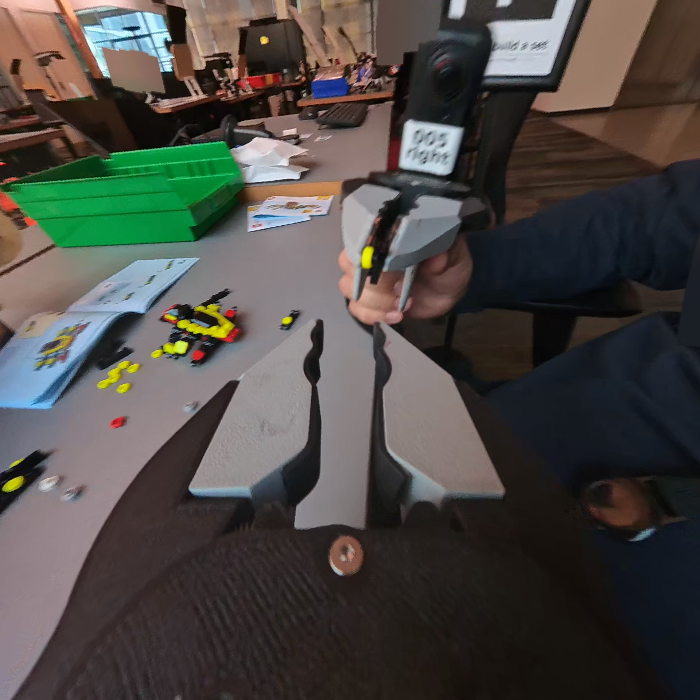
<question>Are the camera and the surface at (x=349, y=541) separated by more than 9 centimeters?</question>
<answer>no</answer>
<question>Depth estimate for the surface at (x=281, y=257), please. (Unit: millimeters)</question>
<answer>405 millimeters.</answer>
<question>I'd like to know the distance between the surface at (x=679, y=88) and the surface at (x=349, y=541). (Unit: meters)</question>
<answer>roughly 6.526 meters</answer>
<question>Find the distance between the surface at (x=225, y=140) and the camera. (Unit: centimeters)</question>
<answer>Close to 78.0 centimeters.</answer>
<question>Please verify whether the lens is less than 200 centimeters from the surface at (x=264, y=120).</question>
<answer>yes</answer>
